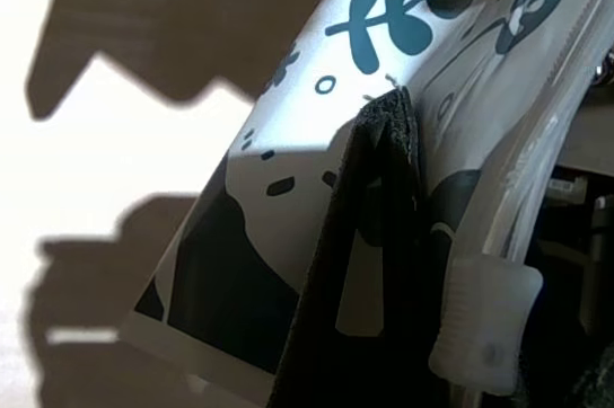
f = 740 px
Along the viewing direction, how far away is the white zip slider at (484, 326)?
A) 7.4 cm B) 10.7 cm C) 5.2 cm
A

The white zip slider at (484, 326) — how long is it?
1.4 cm.

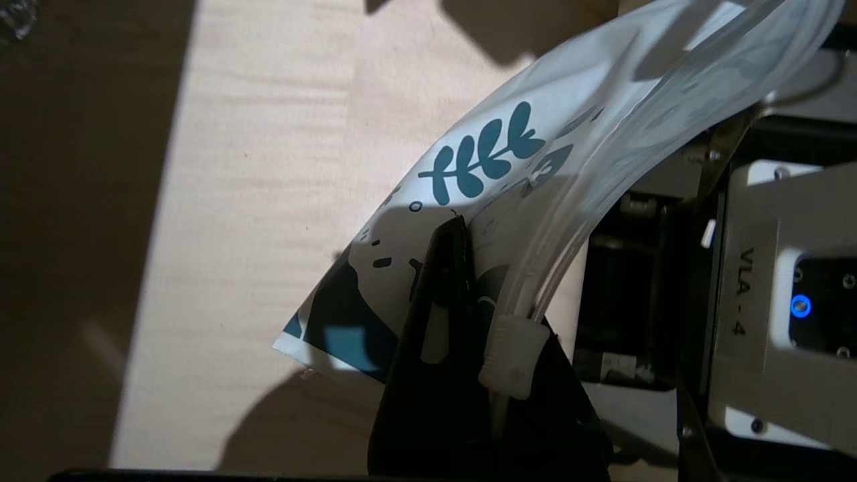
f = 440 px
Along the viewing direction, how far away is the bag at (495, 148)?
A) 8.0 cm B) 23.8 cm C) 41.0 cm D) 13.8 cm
D

